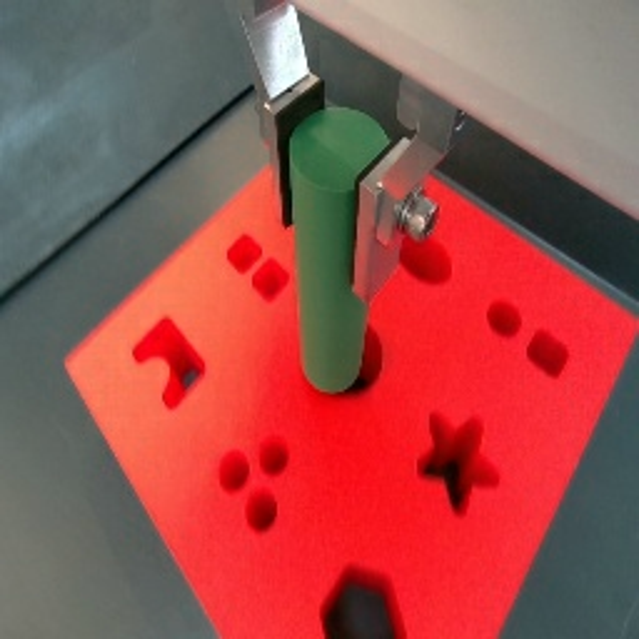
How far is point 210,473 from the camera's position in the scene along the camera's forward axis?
188 millimetres

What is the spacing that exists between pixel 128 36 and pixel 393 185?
34.9cm

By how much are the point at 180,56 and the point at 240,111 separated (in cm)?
6.6

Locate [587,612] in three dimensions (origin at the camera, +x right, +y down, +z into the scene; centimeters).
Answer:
(13.9, 11.1, 19.5)

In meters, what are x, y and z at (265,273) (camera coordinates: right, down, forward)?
(-0.029, -0.022, 0.244)

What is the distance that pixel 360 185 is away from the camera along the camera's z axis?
0.109 metres

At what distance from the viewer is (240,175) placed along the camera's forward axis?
34.6 centimetres

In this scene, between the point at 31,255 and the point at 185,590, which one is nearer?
the point at 185,590

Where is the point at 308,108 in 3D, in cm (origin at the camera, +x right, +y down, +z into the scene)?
(-0.1, -5.2, 12.8)

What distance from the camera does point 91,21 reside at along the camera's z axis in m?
0.337

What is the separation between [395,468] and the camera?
18.3cm

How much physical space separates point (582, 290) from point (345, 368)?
145mm

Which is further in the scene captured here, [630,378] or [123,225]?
[123,225]

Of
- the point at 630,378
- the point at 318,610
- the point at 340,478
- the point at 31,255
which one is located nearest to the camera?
the point at 318,610

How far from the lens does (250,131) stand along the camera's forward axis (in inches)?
14.66

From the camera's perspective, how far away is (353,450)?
18.8 cm

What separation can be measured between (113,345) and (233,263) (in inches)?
3.15

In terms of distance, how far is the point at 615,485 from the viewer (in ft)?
0.718

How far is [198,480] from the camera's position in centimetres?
18.7

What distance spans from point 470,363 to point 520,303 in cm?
4.3

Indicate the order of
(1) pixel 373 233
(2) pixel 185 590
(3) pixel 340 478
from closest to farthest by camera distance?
1. (1) pixel 373 233
2. (3) pixel 340 478
3. (2) pixel 185 590

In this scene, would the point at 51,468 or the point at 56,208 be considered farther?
the point at 56,208

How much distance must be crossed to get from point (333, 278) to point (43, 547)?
0.219 m
